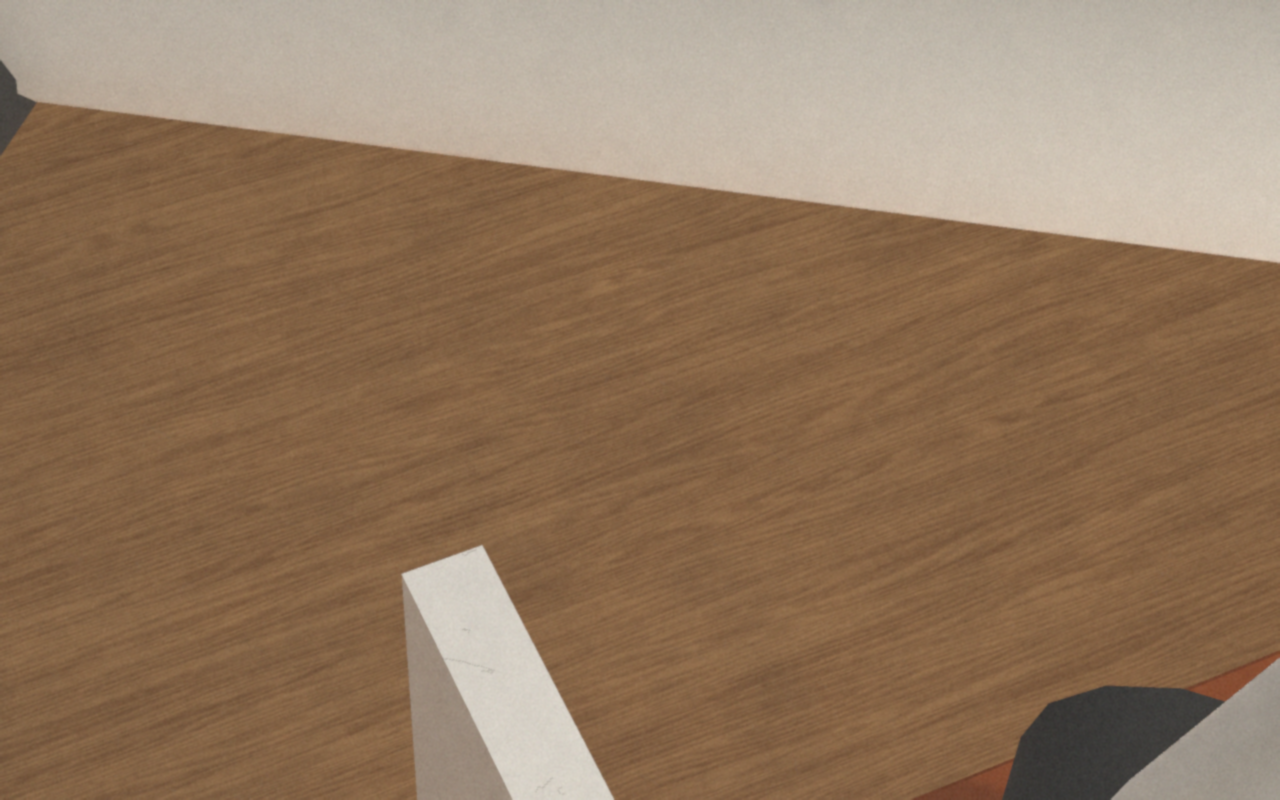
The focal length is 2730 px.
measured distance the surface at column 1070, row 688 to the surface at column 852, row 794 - 0.16 metres
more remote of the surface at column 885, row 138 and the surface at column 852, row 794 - the surface at column 852, row 794
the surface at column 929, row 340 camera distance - 1.86 metres
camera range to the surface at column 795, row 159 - 0.46 metres
